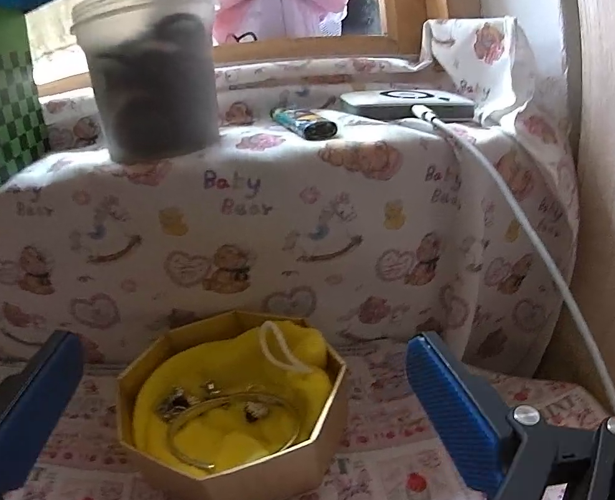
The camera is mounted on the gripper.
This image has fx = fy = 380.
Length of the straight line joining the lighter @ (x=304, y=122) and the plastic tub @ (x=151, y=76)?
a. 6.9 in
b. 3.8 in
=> b.
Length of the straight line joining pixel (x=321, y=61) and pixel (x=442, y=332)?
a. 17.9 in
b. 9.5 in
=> b.
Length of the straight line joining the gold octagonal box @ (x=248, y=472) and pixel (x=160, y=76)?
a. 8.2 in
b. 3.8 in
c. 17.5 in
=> a.
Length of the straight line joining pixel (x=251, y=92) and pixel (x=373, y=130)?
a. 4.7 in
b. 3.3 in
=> a.
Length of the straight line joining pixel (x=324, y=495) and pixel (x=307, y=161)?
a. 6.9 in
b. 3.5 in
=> a.
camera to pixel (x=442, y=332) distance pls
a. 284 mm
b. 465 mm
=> a.
